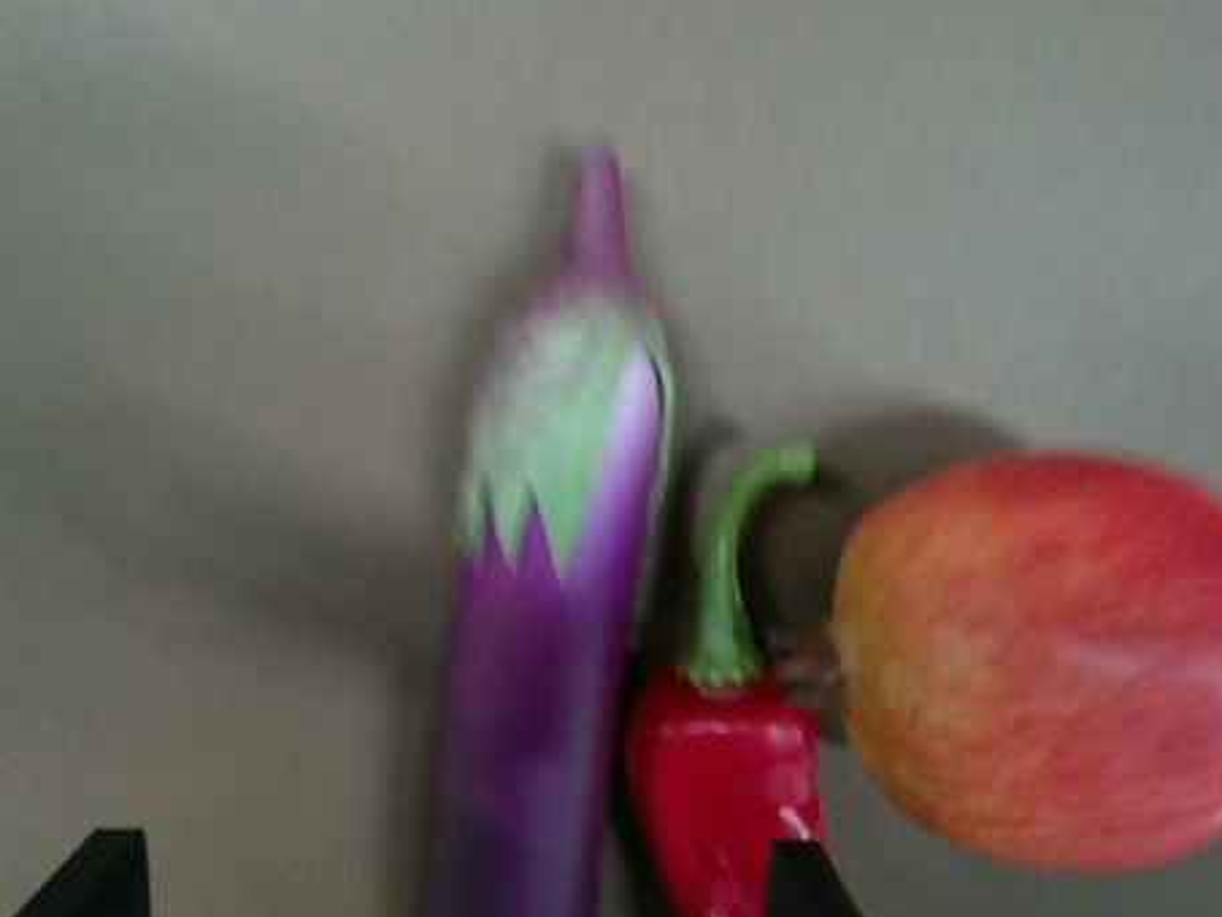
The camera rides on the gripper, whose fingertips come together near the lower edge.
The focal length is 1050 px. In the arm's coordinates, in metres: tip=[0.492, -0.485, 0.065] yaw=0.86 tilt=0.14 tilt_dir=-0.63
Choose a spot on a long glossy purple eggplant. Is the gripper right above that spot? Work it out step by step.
Long glossy purple eggplant: pixel (544, 739)
Going straight down, the gripper lands at: (470, 766)
Offset right in the picture ≈ 0.015 m
Offset up in the picture ≈ 0.007 m
Picture right, in the arm's axes = (cos(yaw), sin(yaw)) = (cos(0.86), sin(0.86)) = (0.652, 0.758)
Picture up, in the arm's axes = (-sin(yaw), cos(yaw)) = (-0.758, 0.652)
Move = offset right × picture right + offset up × picture up = 0.015 × (0.652, 0.758) + 0.007 × (-0.758, 0.652) = (0.004, 0.016) m
Target = tip + move = (0.492, -0.485) + (0.004, 0.016) = (0.496, -0.469) m
Distance to move = √(0.004² + 0.016²) = 0.016 m
Lined up (within 0.02 m)? 0.016 < 0.02, so yes
